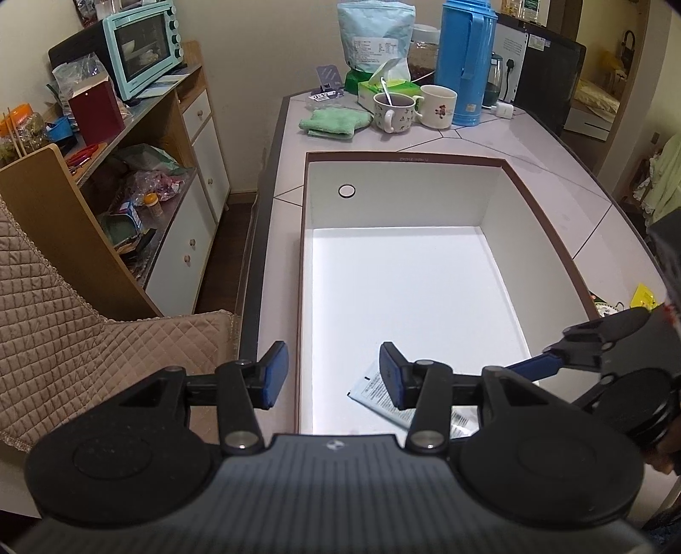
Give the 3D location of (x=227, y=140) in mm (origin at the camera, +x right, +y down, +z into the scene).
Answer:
(-493, -602, 1316)

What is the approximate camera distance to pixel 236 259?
1.288 metres

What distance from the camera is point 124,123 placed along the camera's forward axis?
24.43 inches

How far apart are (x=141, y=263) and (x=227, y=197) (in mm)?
770

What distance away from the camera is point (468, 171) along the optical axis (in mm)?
343

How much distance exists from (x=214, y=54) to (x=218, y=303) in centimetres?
100.9

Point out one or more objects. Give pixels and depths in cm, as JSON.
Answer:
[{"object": "white box", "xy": [404, 191], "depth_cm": 37.0}, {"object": "blue thermos", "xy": [466, 64], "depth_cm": 52.5}, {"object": "green cloth", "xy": [332, 121], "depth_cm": 58.0}, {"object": "quilted chair", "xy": [85, 341], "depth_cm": 60.2}, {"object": "tube", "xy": [367, 390], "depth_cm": 27.7}]

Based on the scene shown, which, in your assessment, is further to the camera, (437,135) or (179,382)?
(437,135)

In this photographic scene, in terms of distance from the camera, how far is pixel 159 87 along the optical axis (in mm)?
781

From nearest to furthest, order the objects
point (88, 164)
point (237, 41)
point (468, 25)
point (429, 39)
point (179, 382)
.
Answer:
point (179, 382) < point (468, 25) < point (88, 164) < point (429, 39) < point (237, 41)

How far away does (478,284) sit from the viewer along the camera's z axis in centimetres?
35.5

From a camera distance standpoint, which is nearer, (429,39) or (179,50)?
(429,39)

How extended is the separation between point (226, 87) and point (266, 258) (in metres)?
1.117

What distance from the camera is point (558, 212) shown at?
0.454 meters

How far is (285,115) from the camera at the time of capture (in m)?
0.665

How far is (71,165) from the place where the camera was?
1.610 ft

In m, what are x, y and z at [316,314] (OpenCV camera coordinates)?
(-0.020, 0.045, 0.333)

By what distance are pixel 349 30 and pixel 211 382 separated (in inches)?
32.58
